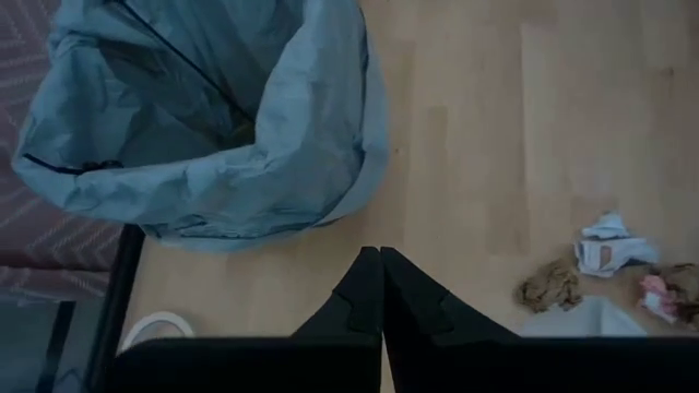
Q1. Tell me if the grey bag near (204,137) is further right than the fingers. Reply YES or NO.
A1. NO

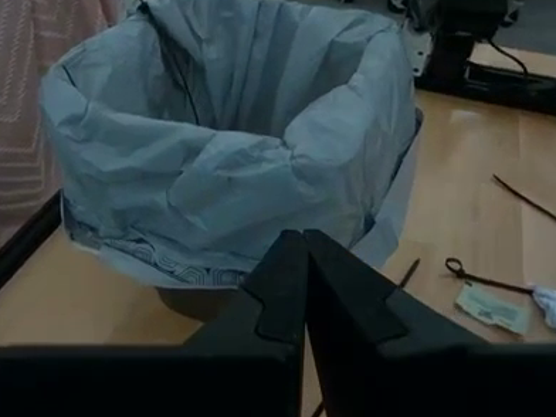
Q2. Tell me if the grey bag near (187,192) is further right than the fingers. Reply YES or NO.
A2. NO

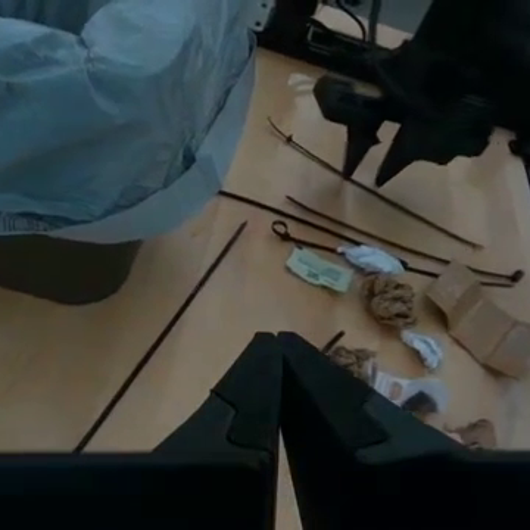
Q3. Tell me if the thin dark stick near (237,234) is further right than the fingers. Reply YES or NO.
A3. NO

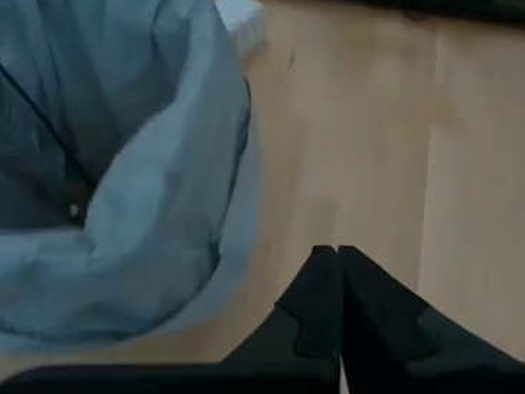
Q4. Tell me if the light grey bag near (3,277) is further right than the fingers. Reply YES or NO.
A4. NO

